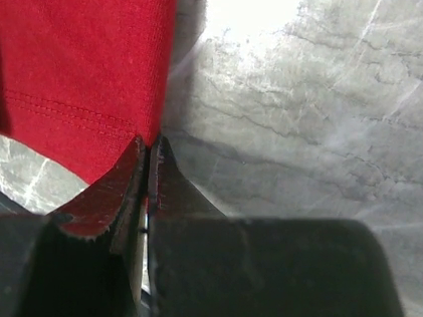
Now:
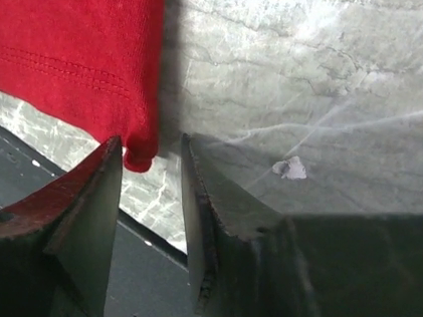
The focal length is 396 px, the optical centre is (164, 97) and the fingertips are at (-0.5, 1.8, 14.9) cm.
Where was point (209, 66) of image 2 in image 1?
[237, 164]
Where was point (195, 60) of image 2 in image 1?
[223, 158]
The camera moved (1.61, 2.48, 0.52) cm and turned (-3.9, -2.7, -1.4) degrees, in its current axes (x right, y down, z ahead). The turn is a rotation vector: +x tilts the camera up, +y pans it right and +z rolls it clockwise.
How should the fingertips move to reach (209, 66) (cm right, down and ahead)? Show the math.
In image 1: (237, 164)
Lens distortion: small
With the camera's turn undone = (237, 164) rotated by (3.9, 2.7, 1.4) degrees = (254, 139)
Parallax in y = 139 - 66 = 73 px
Pixels from centre = 139 - 97 = 42 px
Depth = (focal length · move down - pixels from centre · move ahead) / parallax = (396 · 2.48 - 42 · 0.52) / 73 = (982.08 - 21.84) / 73 = 960.24 / 73 = 13.2 cm
Right of the camera = (x - centre x) · depth / focal length = (209 - 164) · 13.2 / 396 = 1.5 cm
Down from the camera = (y - centre y) · depth / focal length = (66 - 97) · 13.2 / 396 = -1.0 cm
From the fingertips = (right, down, depth) - fingertips = (1.5, -1.0, 13.2) - (-0.5, 1.8, 14.9) = (2.0, -2.8, -1.7) cm
Between the fingers? no
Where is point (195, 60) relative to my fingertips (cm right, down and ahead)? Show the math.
In image 1: (223, 158)
Lens distortion: small
With the camera's turn undone = (223, 158) rotated by (3.9, 2.7, 1.4) degrees = (240, 133)
Parallax in y = 133 - 60 = 73 px
Pixels from centre = 133 - 97 = 36 px
Depth = (focal length · move down - pixels from centre · move ahead) / parallax = (396 · 2.48 - 36 · 0.52) / 73 = (982.08 - 18.72) / 73 = 963.36 / 73 = 13.2 cm
Right of the camera = (x - centre x) · depth / focal length = (195 - 164) · 13.2 / 396 = 1.0 cm
Down from the camera = (y - centre y) · depth / focal length = (60 - 97) · 13.2 / 396 = -1.2 cm
From the fingertips = (right, down, depth) - fingertips = (1.0, -1.2, 13.2) - (-0.5, 1.8, 14.9) = (1.5, -3.0, -1.7) cm
Between the fingers? no
